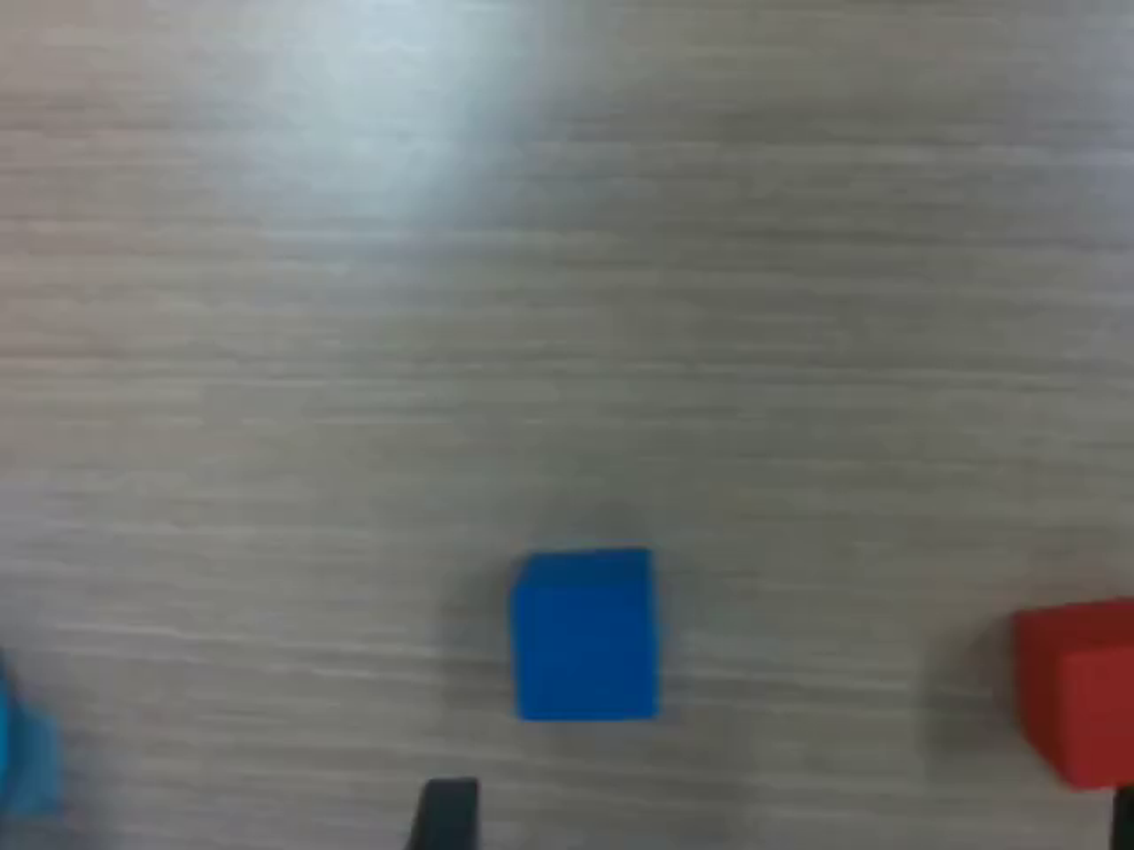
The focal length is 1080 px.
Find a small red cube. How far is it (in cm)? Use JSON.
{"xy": [1072, 647], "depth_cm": 19.1}
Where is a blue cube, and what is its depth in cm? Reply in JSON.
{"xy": [585, 629], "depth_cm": 19.3}
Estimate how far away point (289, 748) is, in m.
0.23
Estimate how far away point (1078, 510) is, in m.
0.21
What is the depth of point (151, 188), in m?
0.22
